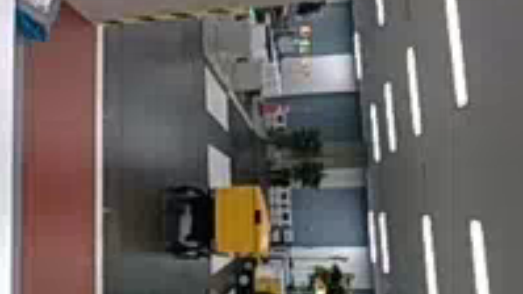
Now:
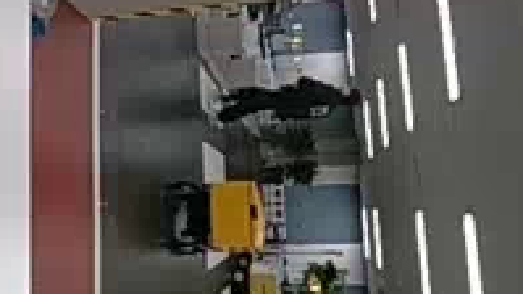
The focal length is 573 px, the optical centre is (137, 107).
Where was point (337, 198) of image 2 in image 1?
[344, 200]
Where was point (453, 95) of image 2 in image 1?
[461, 100]
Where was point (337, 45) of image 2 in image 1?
[345, 48]
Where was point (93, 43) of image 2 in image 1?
[97, 47]
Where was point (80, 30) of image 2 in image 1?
[83, 34]
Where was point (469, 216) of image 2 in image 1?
[476, 223]
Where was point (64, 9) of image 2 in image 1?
[67, 14]
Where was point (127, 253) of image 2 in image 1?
[131, 257]
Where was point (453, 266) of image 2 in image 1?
[460, 272]
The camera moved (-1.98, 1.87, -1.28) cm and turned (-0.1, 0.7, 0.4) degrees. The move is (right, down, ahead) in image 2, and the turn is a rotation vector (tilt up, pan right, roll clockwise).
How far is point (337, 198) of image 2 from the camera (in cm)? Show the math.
In image 1: (344, 200)
Lens distortion: small
Without the rotation = (344, 200) rotated by (0.1, -0.7, -0.4) degrees = (337, 197)
Shift in y = 197 − 198 = -1 px, too small to triangulate
Estimated depth ≈ 1308.0 cm
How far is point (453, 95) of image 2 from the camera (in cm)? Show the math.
In image 1: (461, 100)
Lens distortion: small
Without the rotation = (461, 100) rotated by (0.1, -0.7, -0.4) degrees = (452, 97)
Shift in y = 97 − 95 = 2 px, too small to triangulate
Estimated depth ≈ 595.0 cm
